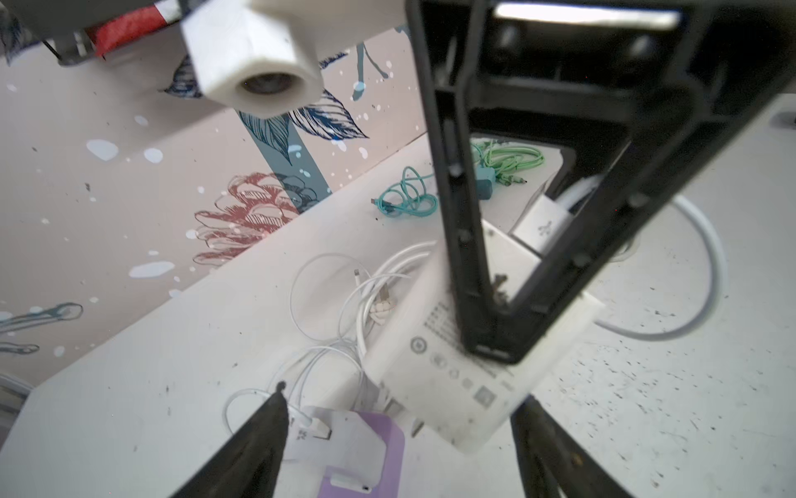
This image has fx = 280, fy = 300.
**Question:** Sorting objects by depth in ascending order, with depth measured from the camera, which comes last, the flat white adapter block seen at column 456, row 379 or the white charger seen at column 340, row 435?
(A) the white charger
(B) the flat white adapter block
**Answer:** A

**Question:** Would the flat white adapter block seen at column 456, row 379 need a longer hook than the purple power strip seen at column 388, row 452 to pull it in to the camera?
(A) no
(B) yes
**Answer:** A

